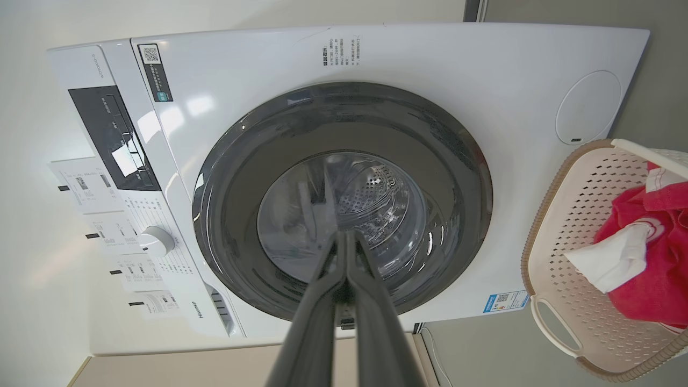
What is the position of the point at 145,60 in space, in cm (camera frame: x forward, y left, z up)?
(33.2, 26.0, 20.2)

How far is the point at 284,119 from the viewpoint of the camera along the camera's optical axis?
13.85 inches

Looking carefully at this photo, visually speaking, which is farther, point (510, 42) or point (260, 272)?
point (260, 272)

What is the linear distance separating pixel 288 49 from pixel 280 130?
102 mm

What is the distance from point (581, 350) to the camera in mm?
372

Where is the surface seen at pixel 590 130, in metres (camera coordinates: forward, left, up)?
(0.427, -0.418, 0.142)

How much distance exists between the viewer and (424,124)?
0.364 meters

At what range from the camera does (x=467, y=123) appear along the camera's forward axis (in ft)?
1.333

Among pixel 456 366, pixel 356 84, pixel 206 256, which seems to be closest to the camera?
pixel 356 84

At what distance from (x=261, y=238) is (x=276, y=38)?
31.5cm

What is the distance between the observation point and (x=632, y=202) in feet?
1.153

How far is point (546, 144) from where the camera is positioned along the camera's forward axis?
17.19 inches

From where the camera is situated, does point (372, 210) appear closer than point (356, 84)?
No

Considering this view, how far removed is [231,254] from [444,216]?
385 millimetres

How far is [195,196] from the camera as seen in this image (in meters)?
0.399

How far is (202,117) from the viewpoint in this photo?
0.373m

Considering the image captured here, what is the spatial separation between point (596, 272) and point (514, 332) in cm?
49.3

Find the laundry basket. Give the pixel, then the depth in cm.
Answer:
[570,215], 43.4 cm
